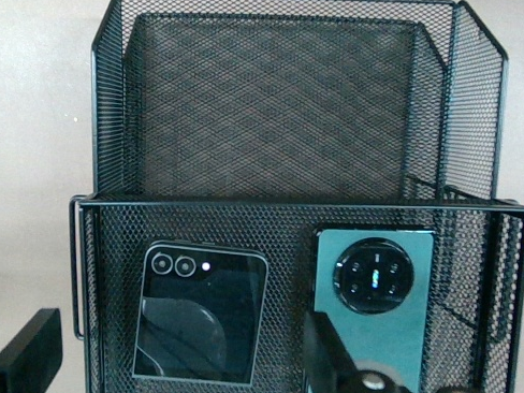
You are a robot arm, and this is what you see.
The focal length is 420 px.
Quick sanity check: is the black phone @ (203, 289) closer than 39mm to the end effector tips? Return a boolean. False
